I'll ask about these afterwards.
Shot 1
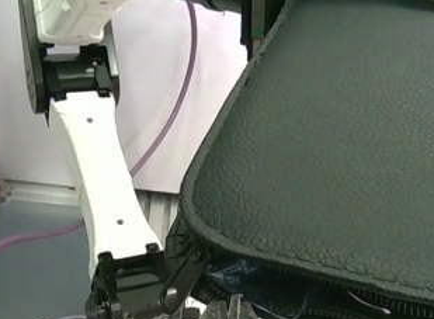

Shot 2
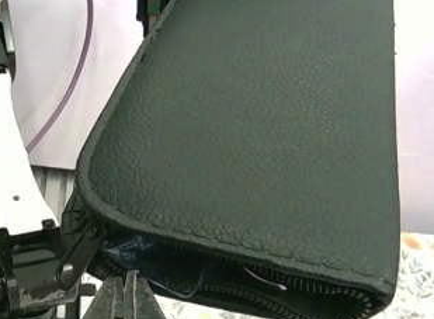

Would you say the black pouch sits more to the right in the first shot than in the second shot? yes
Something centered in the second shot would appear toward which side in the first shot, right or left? right
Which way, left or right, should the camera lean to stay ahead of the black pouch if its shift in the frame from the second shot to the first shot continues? right
